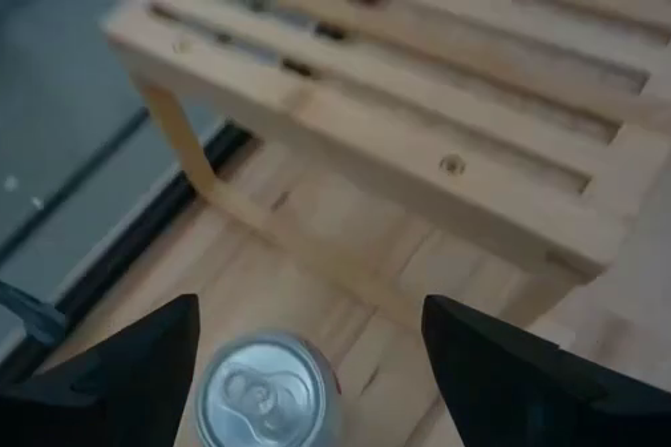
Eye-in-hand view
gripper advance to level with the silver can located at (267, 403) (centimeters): 4
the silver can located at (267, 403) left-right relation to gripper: left
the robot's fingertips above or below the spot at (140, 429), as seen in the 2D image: above
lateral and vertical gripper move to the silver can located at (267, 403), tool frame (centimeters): left 2, down 6
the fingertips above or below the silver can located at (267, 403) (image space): above
